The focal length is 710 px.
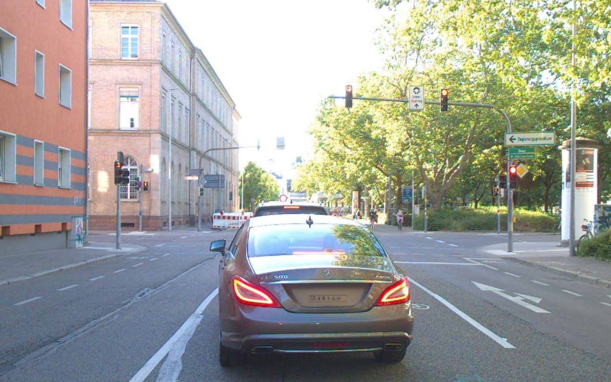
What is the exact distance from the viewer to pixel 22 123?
70.6ft

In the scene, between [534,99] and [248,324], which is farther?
[534,99]

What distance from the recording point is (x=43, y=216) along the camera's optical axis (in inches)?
913

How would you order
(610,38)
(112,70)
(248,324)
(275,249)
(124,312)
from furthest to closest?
(112,70), (610,38), (124,312), (275,249), (248,324)

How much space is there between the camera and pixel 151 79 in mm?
44940

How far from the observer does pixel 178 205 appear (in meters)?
51.7

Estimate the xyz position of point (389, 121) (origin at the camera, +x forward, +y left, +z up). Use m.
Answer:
(56.26, -6.67, 5.21)

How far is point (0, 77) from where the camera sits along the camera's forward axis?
65.7 feet

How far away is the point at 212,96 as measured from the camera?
6943cm

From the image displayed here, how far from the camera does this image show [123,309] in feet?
36.3

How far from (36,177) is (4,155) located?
88.6 inches

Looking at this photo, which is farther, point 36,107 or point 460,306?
point 36,107

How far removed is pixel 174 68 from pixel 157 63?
18.5 feet

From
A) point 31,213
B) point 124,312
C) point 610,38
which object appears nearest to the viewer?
point 124,312

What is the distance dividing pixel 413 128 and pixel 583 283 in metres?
39.3

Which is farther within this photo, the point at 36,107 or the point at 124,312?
the point at 36,107

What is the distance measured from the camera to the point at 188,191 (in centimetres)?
5634

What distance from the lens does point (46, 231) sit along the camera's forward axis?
23.5 m

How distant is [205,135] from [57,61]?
1559 inches

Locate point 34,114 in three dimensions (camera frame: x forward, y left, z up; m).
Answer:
(22.47, 8.50, 2.28)

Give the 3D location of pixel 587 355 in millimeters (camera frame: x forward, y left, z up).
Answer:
(7569, -3030, -1689)

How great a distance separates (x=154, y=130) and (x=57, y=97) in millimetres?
20248

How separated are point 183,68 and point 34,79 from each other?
31.8m
